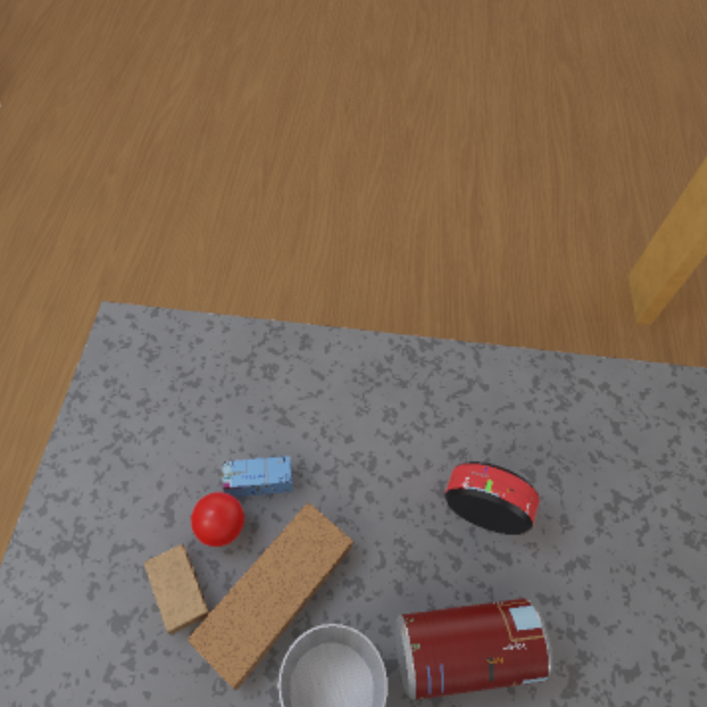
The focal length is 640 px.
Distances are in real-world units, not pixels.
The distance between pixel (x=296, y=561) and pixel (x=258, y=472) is 9.4 cm.
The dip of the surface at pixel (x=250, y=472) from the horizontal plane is 0 degrees.
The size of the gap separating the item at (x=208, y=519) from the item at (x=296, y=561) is 3.1 cm.
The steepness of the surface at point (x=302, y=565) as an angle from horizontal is 0 degrees.
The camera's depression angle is 60 degrees.
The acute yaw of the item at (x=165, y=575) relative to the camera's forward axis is 32 degrees.
